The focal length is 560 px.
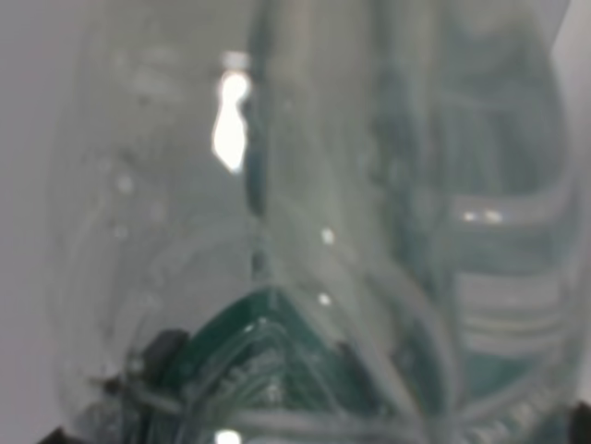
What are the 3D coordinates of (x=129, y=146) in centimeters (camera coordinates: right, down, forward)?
(-8.9, -4.1, 29.2)

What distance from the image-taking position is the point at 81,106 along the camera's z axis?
288 mm

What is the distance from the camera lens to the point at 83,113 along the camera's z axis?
0.945 feet

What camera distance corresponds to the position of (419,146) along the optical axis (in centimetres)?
30.5

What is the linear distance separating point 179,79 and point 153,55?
18mm

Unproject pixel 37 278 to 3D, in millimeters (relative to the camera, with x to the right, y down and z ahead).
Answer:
(-129, 26, 276)

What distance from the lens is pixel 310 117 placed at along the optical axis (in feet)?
0.981

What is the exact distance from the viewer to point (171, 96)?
30.0 cm

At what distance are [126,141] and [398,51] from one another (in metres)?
0.155

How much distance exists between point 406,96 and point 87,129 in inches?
6.68

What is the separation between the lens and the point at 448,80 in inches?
12.13

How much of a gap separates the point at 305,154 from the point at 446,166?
0.254 feet

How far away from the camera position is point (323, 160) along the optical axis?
294 millimetres

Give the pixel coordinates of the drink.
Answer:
(305, 232)

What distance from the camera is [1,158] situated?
278 mm
